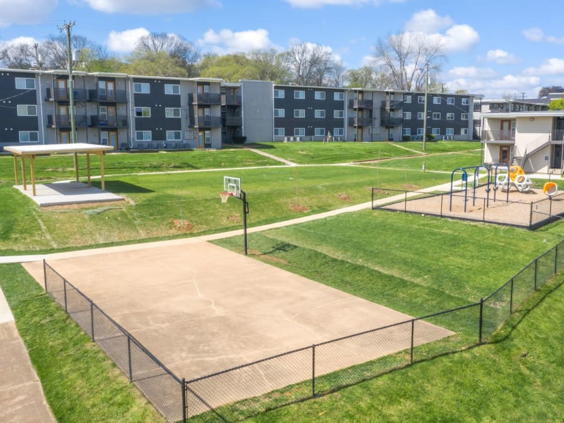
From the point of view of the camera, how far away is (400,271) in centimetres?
2238

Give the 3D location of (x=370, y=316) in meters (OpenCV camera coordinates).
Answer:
(2.87, 3.41, 17.34)

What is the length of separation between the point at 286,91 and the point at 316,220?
47.5 meters

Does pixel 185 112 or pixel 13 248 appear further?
pixel 185 112

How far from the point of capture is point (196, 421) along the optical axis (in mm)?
11314

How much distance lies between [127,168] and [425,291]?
3624cm

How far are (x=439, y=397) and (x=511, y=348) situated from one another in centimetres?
405

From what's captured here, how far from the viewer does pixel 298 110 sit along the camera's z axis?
78.5m

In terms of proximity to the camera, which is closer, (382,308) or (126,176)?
(382,308)

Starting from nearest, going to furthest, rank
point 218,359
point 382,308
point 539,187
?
point 218,359, point 382,308, point 539,187

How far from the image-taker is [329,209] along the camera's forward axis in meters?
37.2

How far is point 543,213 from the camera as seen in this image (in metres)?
28.3

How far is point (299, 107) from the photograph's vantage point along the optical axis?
78.5 meters

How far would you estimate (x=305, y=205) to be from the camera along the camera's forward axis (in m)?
37.5

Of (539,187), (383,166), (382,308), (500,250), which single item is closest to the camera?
(382,308)

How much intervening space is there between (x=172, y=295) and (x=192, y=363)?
19.4ft

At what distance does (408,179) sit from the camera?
4832 centimetres

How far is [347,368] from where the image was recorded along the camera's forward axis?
1358cm

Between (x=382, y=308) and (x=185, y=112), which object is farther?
(x=185, y=112)

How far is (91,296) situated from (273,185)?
78.9 ft

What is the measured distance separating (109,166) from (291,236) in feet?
89.6

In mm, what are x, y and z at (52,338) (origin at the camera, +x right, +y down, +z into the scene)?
(-6664, 3702, 15975)

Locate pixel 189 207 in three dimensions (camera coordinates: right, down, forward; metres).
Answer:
(-5.76, -0.24, 33.95)
